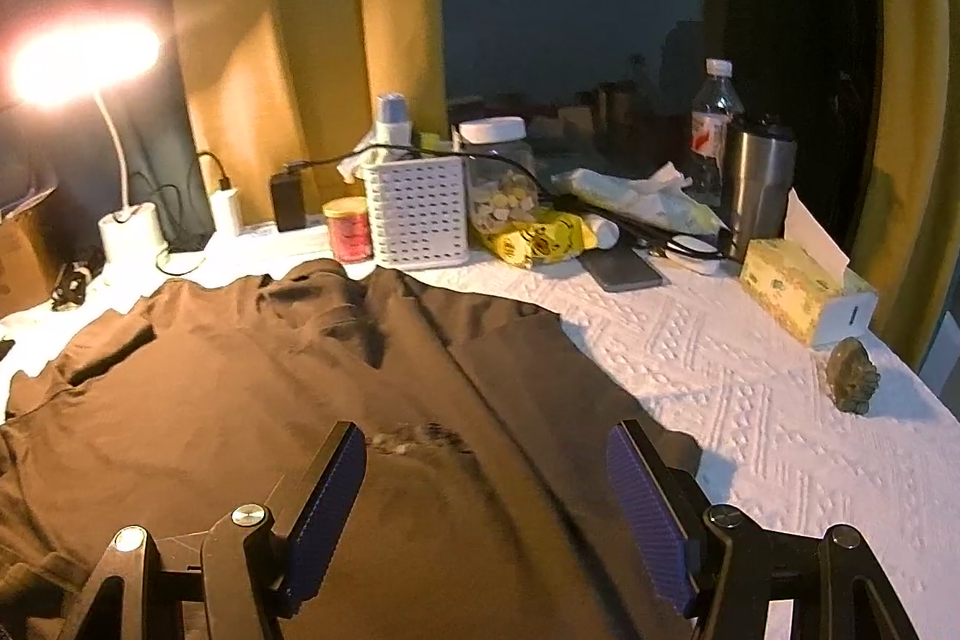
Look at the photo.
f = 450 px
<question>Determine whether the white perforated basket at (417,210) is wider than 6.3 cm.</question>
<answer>yes</answer>
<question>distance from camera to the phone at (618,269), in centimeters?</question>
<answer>Depth: 42.7 cm.</answer>
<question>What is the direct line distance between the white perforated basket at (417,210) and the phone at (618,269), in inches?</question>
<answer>I get 8.1 in.</answer>
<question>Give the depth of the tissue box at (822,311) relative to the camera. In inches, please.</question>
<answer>I'd say 11.4 in.</answer>
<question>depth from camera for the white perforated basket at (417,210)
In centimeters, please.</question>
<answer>Looks like 42.2 cm.</answer>
